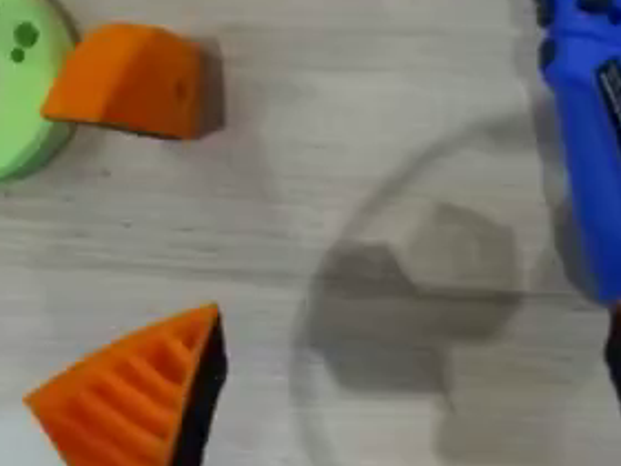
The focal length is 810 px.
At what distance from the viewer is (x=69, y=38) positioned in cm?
35.2

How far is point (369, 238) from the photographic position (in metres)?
0.34

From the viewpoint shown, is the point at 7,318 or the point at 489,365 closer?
the point at 489,365

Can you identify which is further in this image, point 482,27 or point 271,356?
point 271,356

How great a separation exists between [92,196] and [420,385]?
0.530 ft

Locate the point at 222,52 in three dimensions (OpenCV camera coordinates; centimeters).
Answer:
(-3.5, -7.4, 34.7)

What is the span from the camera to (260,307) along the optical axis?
0.35 meters

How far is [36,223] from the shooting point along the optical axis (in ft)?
1.21

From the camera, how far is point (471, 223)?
330 mm

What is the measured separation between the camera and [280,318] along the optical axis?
0.35 metres

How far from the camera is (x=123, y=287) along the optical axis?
0.36m

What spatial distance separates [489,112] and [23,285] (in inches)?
8.42

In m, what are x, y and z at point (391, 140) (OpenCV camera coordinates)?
(0.034, -0.038, 0.335)

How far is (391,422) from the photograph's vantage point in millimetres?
341

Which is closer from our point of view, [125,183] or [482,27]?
[482,27]

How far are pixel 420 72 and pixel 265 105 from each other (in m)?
0.07

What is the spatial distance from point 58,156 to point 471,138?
6.89 inches
